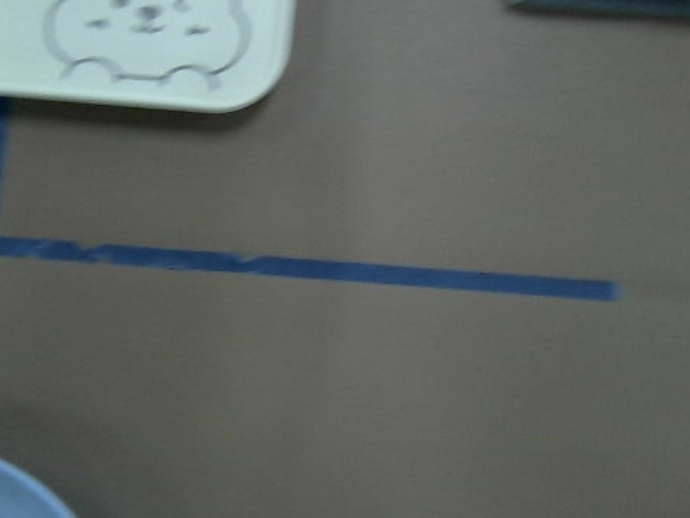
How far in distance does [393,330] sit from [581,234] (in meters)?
0.11

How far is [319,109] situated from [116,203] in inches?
4.47

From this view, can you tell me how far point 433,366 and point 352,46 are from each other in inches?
6.69

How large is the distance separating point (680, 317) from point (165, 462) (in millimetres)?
268

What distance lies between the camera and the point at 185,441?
1.064 feet

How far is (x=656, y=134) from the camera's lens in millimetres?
350

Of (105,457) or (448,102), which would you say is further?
(448,102)

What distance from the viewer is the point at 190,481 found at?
323 mm

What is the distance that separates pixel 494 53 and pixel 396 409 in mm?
190

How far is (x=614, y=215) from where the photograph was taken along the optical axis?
346mm

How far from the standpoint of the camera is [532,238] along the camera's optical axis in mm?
342

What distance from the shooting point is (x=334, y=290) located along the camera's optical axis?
33.5cm

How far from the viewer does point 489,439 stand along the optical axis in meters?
0.33

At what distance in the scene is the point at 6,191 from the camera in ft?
1.07

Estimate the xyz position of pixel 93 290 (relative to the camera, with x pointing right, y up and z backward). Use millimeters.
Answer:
(-125, -16, -327)

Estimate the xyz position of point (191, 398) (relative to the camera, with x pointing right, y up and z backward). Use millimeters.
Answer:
(-76, -69, -326)

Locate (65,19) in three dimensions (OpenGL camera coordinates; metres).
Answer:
(-0.144, 0.123, -0.333)

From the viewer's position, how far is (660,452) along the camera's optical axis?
338mm

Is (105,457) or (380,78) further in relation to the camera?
(380,78)

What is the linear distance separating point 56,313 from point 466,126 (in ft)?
0.75

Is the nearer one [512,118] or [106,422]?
[106,422]
